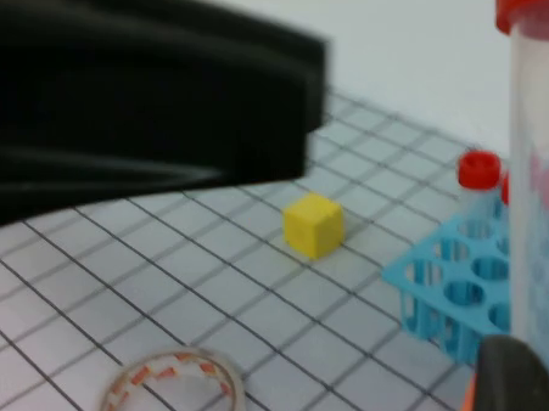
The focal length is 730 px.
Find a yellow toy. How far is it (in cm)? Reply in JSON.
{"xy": [313, 218], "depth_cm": 56.4}
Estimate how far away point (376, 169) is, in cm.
68.3
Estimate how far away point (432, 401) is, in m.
0.470
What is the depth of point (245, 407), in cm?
46.0
